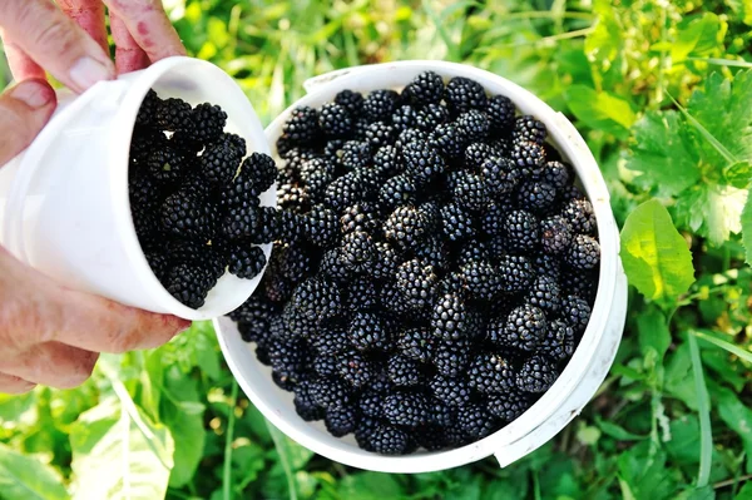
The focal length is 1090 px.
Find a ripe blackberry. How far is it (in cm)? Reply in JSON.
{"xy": [317, 298], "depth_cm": 60.9}
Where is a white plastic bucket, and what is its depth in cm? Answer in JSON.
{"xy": [564, 385], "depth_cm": 59.5}
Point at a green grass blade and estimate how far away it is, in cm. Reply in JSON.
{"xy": [702, 416], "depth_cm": 66.9}
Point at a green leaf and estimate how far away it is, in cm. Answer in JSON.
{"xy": [656, 255], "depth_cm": 63.1}
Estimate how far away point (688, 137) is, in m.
0.674
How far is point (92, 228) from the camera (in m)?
0.555
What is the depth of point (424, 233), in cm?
61.0
